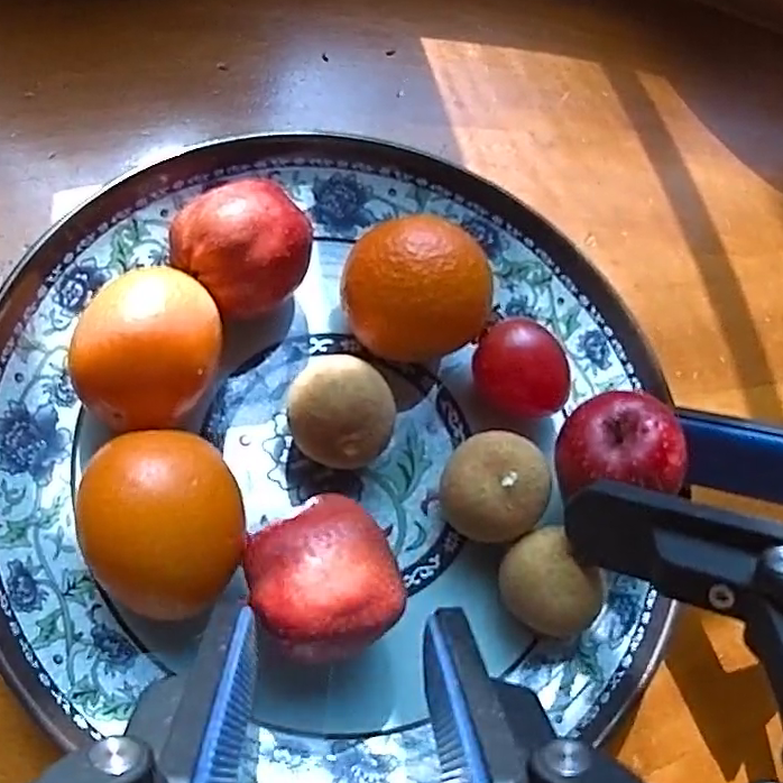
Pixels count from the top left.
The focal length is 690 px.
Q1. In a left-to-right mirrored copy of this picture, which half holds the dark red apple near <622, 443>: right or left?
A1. Left.

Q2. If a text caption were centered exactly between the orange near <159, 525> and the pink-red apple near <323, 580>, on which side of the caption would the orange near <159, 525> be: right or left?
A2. Left.

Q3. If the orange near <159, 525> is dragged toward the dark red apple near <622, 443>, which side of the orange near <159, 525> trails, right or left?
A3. Left.

